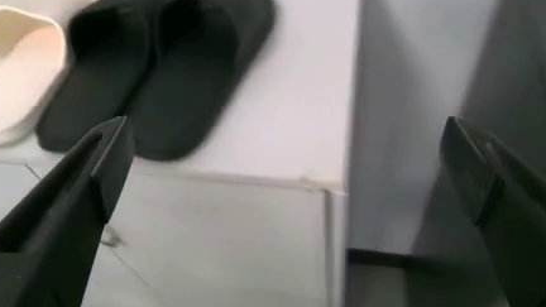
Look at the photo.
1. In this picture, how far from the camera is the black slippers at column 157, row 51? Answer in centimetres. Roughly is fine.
39 centimetres.
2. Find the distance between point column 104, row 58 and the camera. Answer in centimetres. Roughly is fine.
39 centimetres.
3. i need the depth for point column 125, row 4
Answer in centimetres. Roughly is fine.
39 centimetres.
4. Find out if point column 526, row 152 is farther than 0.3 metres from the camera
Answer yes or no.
Yes.
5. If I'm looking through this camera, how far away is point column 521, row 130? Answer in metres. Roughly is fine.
0.38 metres.
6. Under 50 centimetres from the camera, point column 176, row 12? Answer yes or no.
Yes.
